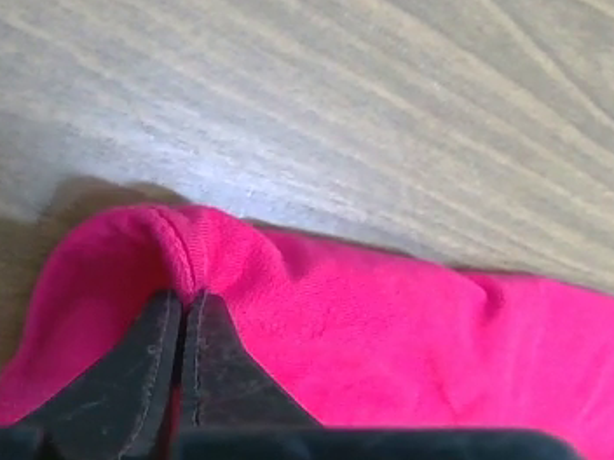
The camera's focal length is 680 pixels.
- Is it the point at (184, 333) or the point at (93, 46) that's farther from the camera?
- The point at (93, 46)
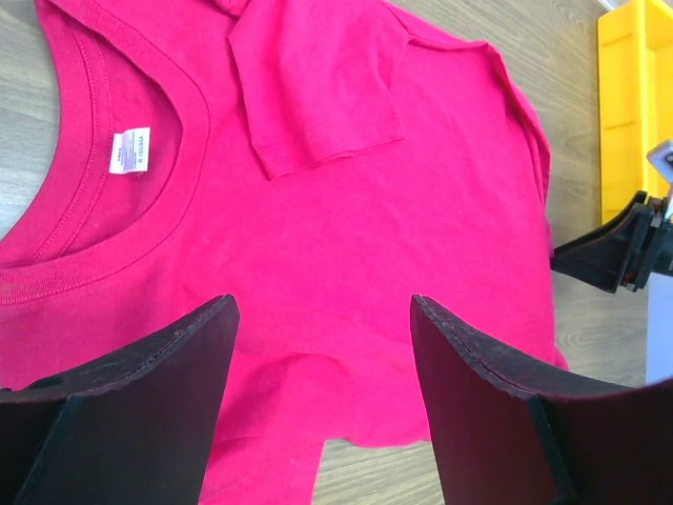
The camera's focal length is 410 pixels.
- Is it the point at (350, 469) or the point at (138, 47) that's farther from the camera?
- The point at (350, 469)
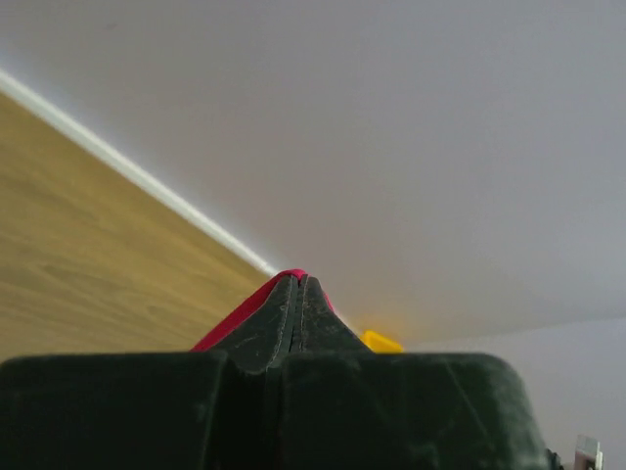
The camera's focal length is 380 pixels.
- Is it the point at (301, 124) or the point at (29, 256) that's farther from the camera?
- The point at (301, 124)
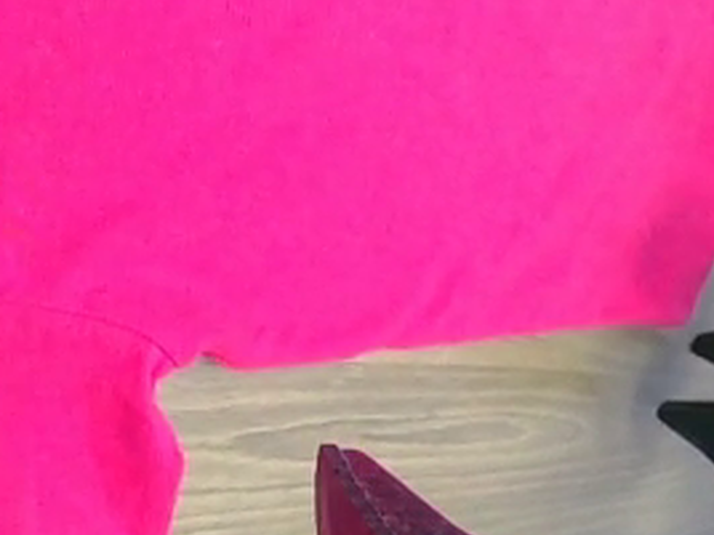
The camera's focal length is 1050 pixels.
- Is it the point at (97, 334) or the point at (547, 70) that's farther from the camera?
- The point at (547, 70)
